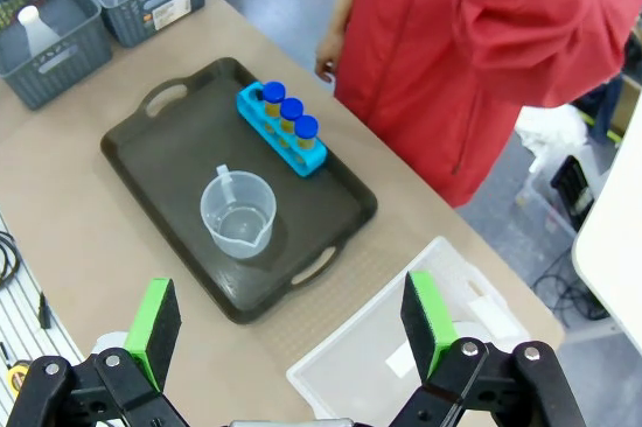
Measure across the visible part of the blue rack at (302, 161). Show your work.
Real size ~ 17.3 cm
Edge pixels: (244, 89), (317, 166)
Size in the image = sqrt((317 - 244)**2 + (166 - 89)**2) = 106 px
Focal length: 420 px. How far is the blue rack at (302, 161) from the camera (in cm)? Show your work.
Depth = focal length * real size / size in the image = 420 * 17.3 / 106 = 68.5 cm
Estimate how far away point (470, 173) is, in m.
0.693
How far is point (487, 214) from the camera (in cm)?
162.7
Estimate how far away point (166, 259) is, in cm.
61.2
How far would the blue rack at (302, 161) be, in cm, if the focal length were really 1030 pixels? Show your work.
Depth = focal length * real size / size in the image = 1030 * 17.3 / 106 = 168.1 cm
